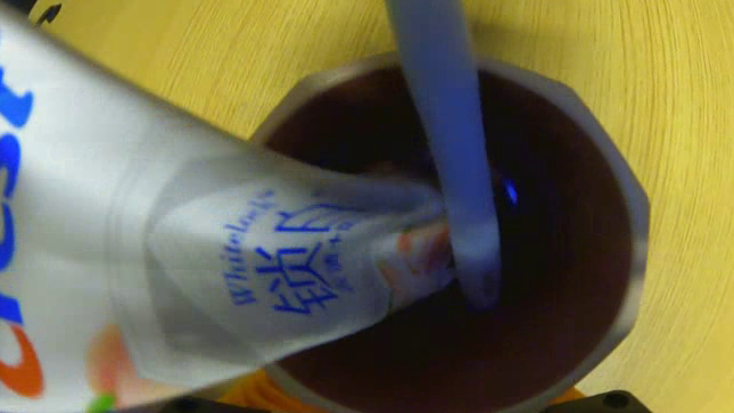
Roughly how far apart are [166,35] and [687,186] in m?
0.33

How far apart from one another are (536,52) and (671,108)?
0.08 metres

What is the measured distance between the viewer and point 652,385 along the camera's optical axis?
0.422 ft

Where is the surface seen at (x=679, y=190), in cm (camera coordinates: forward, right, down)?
(12.8, 14.9, -0.3)

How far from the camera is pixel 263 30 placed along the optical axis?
0.591 ft

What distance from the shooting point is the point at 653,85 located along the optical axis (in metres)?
0.13

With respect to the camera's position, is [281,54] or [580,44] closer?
[580,44]

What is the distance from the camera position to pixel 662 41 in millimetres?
127

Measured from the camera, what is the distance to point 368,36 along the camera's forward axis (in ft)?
0.54

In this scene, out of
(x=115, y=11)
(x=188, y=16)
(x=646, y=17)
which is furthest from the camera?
(x=115, y=11)

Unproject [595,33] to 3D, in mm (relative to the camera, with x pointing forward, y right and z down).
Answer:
(137, 114, -95)

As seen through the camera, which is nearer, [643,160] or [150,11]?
[643,160]

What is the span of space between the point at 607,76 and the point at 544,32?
0.131ft

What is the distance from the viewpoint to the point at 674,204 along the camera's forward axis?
12.9cm

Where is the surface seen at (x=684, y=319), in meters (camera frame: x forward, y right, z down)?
(0.126, 0.159, 0.074)

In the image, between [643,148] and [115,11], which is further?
[115,11]

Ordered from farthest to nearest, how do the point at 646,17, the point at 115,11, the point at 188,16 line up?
1. the point at 115,11
2. the point at 188,16
3. the point at 646,17

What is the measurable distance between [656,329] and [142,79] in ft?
1.15

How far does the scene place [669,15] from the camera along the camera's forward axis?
12.3cm

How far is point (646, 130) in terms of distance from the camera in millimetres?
133

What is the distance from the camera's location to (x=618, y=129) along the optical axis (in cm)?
13.7

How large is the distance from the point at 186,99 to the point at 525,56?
0.624 feet

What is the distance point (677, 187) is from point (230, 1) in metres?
0.28
